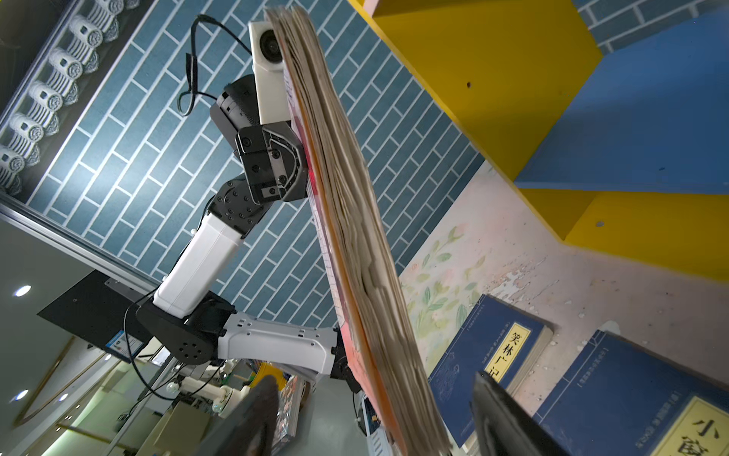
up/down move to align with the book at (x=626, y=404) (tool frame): 158 millimeters down.
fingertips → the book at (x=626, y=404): 309 millimeters.
